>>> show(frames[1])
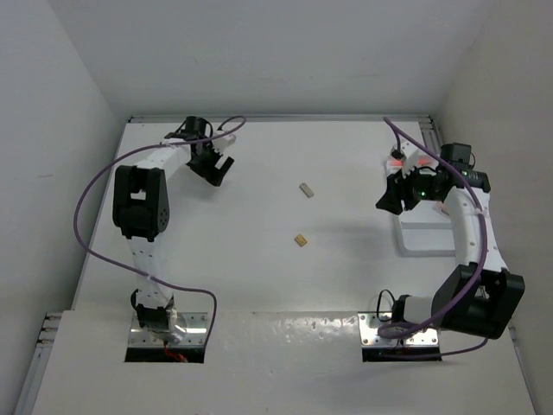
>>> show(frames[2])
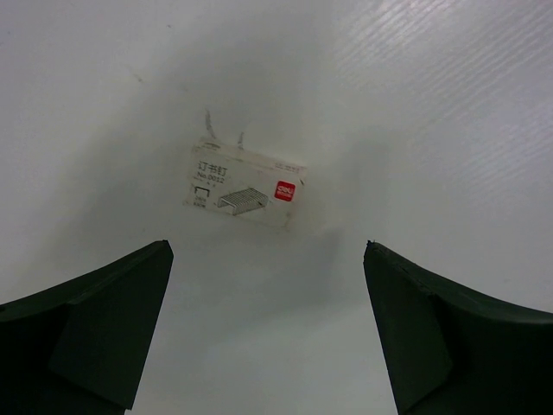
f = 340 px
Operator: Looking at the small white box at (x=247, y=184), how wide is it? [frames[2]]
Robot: That'd be about 3.1 centimetres.
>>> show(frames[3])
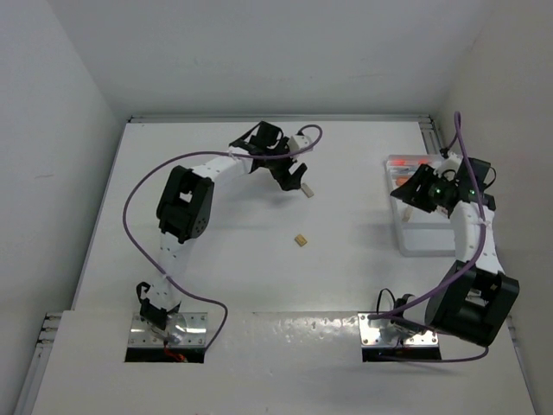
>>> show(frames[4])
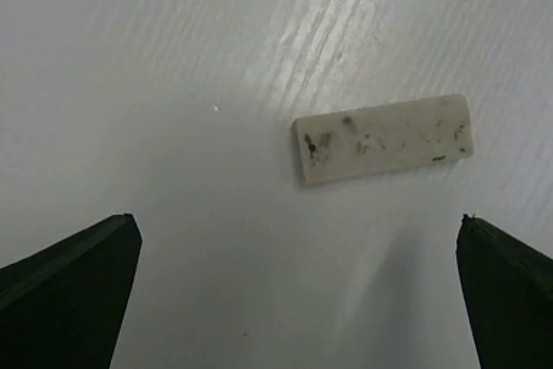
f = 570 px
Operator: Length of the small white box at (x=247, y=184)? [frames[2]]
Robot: Best guess, 5.1 centimetres.
